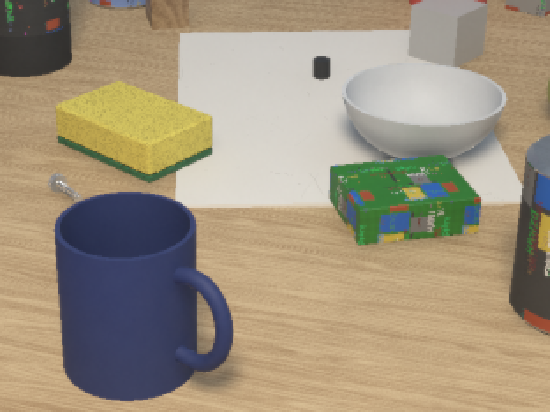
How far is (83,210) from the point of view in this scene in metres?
0.71

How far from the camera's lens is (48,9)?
3.629ft

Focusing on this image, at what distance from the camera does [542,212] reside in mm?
737

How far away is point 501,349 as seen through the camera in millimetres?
756

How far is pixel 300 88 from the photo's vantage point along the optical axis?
1102 millimetres

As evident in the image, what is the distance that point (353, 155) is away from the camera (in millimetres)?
982

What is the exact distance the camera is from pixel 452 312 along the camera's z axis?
2.593 ft

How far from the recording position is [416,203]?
853mm

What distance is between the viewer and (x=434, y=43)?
1152 millimetres
